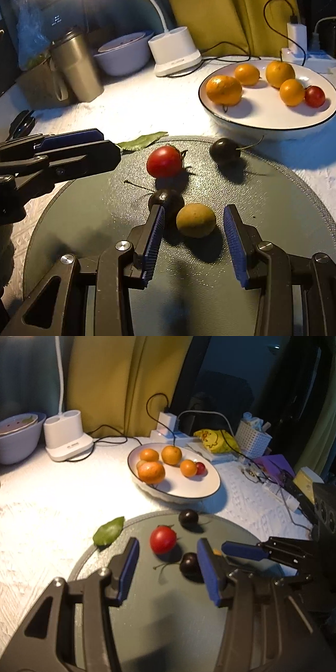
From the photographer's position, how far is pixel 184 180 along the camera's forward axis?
17.7 centimetres

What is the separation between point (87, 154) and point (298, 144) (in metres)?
0.187

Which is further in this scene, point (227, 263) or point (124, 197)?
point (124, 197)

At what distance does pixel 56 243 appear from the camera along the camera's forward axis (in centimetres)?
17.4

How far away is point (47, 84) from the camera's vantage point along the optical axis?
14.51 inches

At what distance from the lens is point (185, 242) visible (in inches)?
5.47

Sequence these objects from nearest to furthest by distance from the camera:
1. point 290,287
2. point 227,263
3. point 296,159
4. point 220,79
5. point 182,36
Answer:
point 290,287 → point 227,263 → point 296,159 → point 220,79 → point 182,36

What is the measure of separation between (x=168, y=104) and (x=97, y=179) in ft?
0.498

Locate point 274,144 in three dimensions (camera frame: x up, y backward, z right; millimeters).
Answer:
(23, -171, 106)

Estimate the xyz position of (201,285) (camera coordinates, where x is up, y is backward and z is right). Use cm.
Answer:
(-8.2, -11.4, 2.0)

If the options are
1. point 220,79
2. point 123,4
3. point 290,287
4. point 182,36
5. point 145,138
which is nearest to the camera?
point 290,287

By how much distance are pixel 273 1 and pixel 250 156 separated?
308 mm

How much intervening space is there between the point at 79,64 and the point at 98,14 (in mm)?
247

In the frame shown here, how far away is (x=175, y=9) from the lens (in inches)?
12.46

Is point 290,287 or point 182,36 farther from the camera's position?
point 182,36

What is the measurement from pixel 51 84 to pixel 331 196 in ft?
1.726

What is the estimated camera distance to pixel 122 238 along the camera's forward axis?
158 millimetres

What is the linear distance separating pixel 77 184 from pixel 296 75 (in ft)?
1.104

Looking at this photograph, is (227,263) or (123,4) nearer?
(227,263)

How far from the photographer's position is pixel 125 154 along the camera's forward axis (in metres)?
0.229

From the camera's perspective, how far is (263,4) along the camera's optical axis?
22.4 centimetres

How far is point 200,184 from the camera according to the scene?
168 millimetres

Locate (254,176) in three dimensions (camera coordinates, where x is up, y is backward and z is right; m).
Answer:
(-0.008, -0.155, 0.074)
